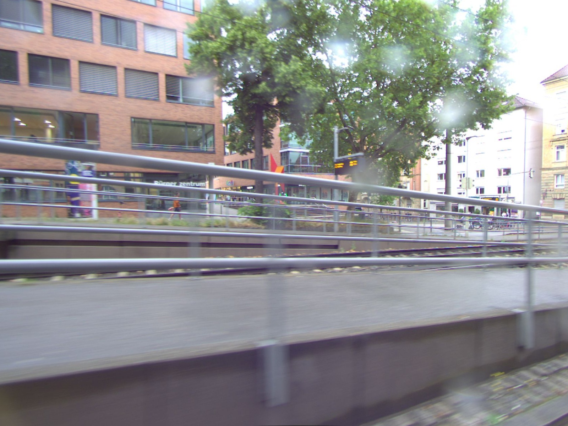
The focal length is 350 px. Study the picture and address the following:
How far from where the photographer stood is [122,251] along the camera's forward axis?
973 centimetres

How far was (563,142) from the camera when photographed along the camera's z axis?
4668cm

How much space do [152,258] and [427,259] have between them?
8.23 m

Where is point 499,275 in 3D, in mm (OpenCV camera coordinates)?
(2987, 833, 4701)

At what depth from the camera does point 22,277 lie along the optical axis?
305 inches

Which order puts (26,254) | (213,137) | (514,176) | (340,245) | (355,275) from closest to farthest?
1. (355,275)
2. (26,254)
3. (340,245)
4. (213,137)
5. (514,176)

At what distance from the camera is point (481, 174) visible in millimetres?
57711

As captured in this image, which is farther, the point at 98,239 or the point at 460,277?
the point at 98,239

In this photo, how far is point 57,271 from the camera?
8.19m

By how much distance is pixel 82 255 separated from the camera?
30.6 feet

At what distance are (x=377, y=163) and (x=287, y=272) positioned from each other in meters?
23.4

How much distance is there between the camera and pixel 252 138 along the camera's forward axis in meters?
19.0

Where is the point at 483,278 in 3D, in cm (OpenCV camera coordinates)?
(270, 84, 460)

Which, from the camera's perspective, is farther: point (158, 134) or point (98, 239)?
point (158, 134)

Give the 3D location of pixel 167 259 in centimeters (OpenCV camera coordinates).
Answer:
(-330, 127, 1007)

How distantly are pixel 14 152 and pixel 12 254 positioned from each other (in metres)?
17.8

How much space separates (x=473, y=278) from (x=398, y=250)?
28.6 ft

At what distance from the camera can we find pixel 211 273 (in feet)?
26.4

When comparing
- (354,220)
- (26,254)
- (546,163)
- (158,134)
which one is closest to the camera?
(26,254)

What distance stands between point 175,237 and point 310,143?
20.2 metres

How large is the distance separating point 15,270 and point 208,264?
415 centimetres

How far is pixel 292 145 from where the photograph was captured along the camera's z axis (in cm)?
4583

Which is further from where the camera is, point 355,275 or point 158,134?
point 158,134
